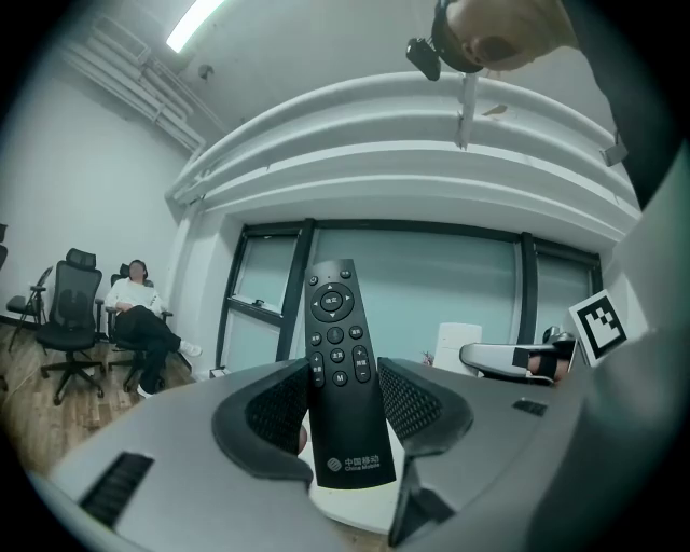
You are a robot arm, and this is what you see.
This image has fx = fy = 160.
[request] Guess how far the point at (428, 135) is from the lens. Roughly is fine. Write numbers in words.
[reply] Fifty-eight centimetres
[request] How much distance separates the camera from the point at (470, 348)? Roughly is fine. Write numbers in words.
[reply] Fifteen centimetres
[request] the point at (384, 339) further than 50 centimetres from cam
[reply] Yes
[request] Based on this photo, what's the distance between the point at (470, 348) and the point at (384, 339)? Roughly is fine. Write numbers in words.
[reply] Ninety-three centimetres
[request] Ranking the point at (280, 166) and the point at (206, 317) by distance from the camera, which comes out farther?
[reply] The point at (206, 317)
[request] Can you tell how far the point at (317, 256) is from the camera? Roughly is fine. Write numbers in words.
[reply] One hundred thirty-three centimetres
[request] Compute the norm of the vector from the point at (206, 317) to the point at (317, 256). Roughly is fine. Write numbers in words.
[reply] One hundred thirty-four centimetres
